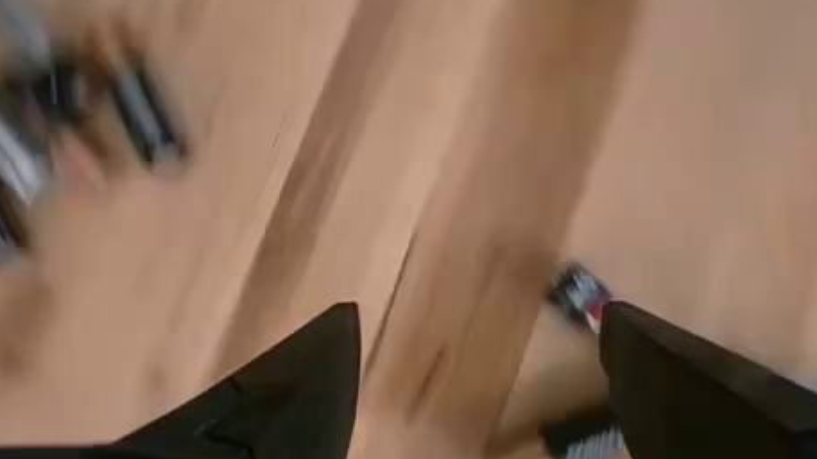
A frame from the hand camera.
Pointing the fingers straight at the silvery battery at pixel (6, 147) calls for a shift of 144 mm to the left and 16 mm up.
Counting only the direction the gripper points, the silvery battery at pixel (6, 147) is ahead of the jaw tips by 79 mm.
